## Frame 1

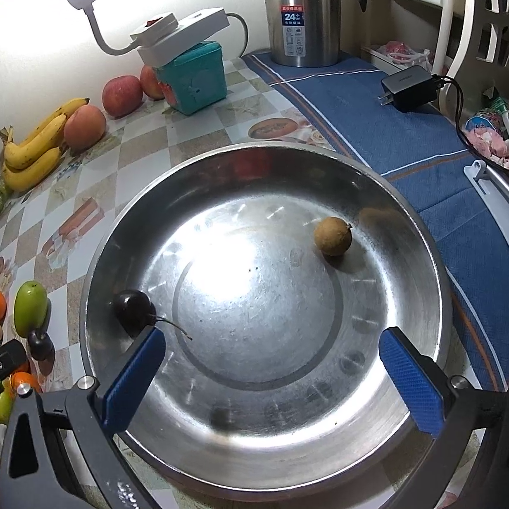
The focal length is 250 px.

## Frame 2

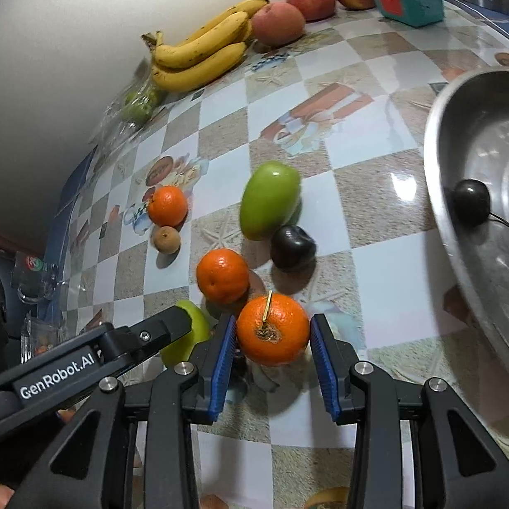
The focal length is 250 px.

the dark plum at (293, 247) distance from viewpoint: 0.15 metres
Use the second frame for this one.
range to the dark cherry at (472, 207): 0.11 metres
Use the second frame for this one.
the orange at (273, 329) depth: 0.11 metres
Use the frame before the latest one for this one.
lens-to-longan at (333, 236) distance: 0.15 metres
